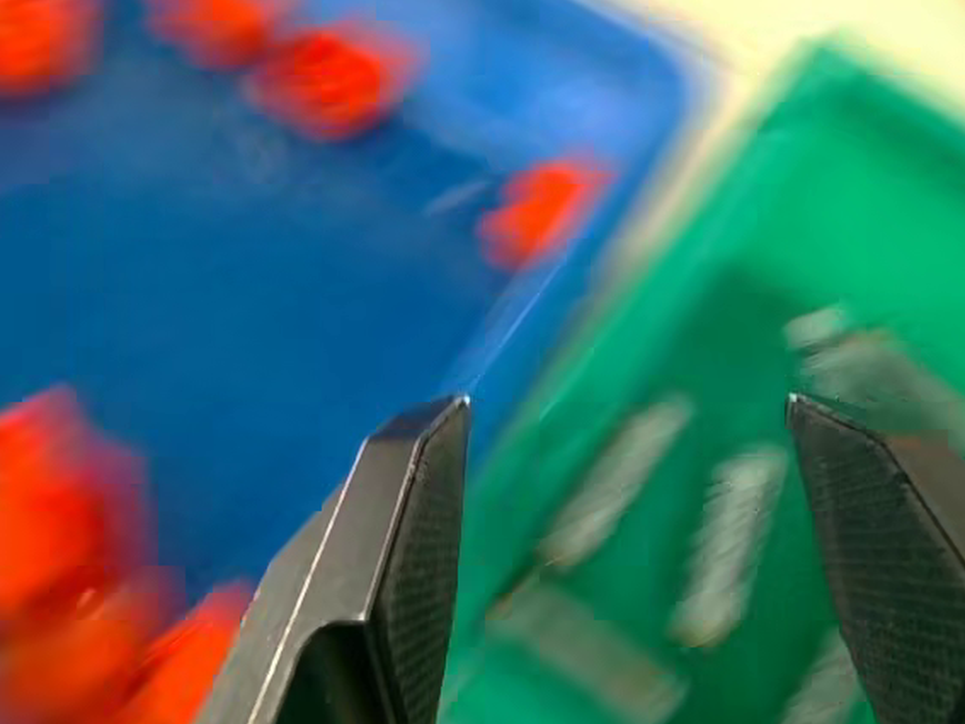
Is the breadth of the batteries smaller than 3 centimetres?
[A] No [B] Yes
Answer: B
What's your best estimate of how long the batteries is?
[A] 5.6 centimetres [B] 10.3 centimetres
Answer: A
